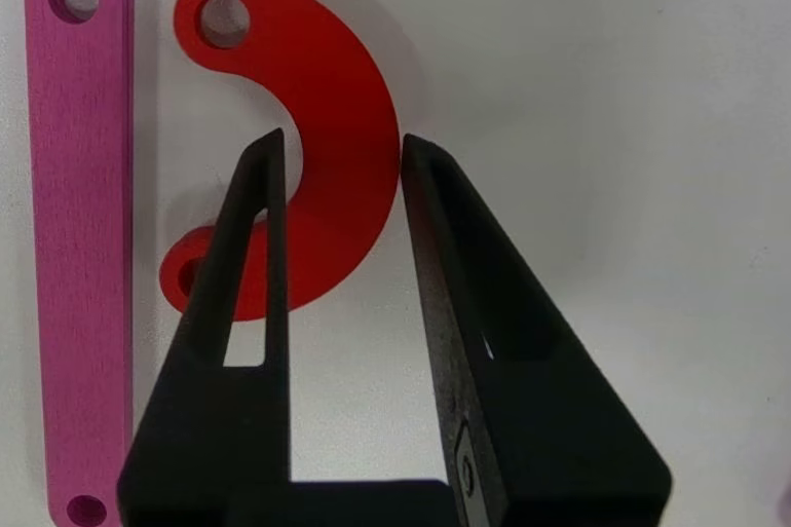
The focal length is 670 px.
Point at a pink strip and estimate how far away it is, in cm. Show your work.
Position in the image: (80, 230)
Edges: (34, 243), (133, 243)
Size in the image = 133 - 34 = 99 px
Real size ~ 2.0 cm
Depth = focal length * real size / size in the image = 670 * 2.0 / 99 = 13.5 cm
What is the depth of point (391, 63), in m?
0.129
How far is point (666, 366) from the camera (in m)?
0.147
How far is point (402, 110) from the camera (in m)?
0.131
